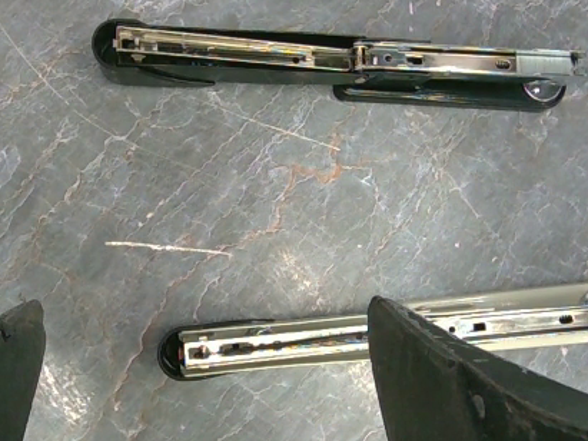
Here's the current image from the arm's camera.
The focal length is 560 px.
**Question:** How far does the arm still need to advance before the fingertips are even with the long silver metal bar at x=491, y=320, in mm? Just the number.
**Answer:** 85

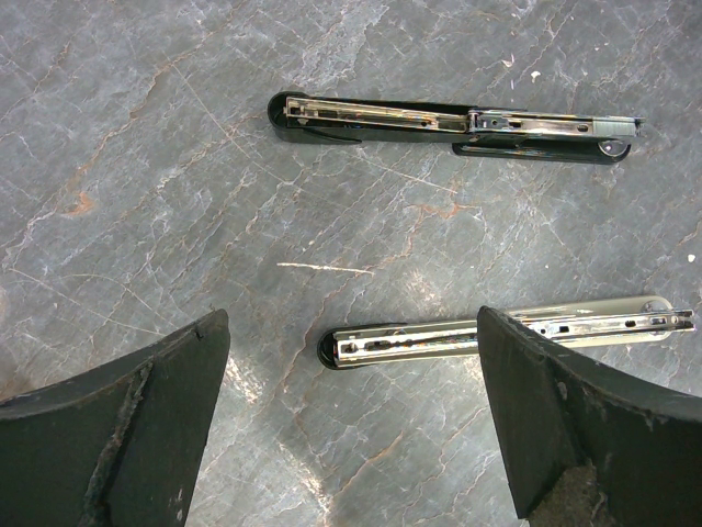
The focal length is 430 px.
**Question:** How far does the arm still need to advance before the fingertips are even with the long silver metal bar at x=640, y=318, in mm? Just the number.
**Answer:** 91

